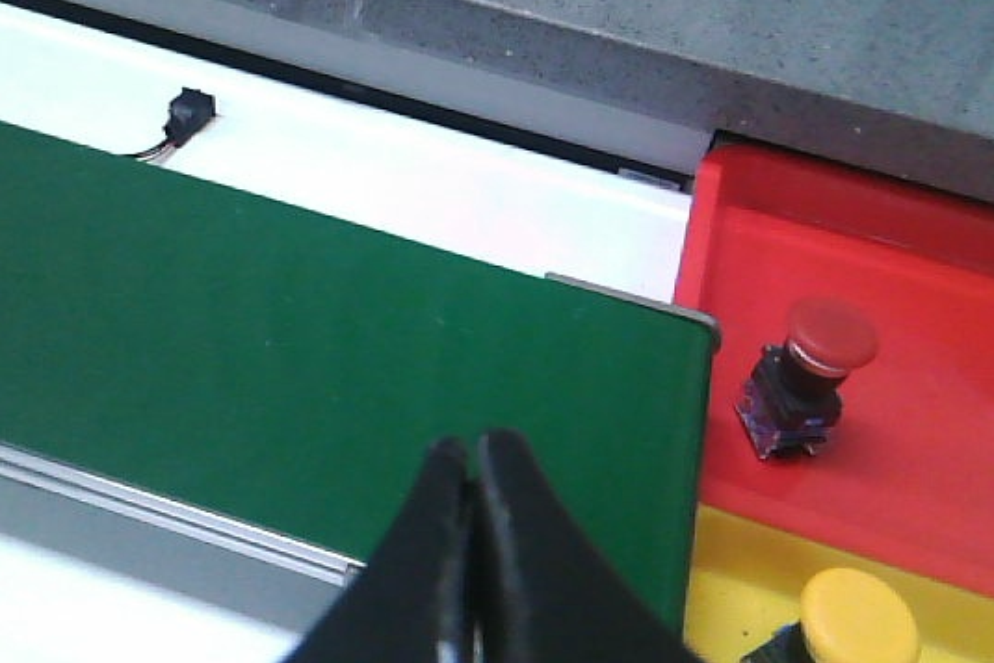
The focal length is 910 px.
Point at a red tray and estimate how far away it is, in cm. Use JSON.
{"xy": [939, 478], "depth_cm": 43.1}
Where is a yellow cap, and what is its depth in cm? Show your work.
Location: (859, 630)
Opposite edges: (801, 627), (916, 627)
Size in the image = 916 − 801 = 115 px
Actual size ≈ 3.8 cm
Depth = focal length × actual size ÷ size in the image = 910 × 3.8 ÷ 115 = 30.1 cm
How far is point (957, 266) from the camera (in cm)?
54.0
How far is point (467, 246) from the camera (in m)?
0.506
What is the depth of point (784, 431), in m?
0.407
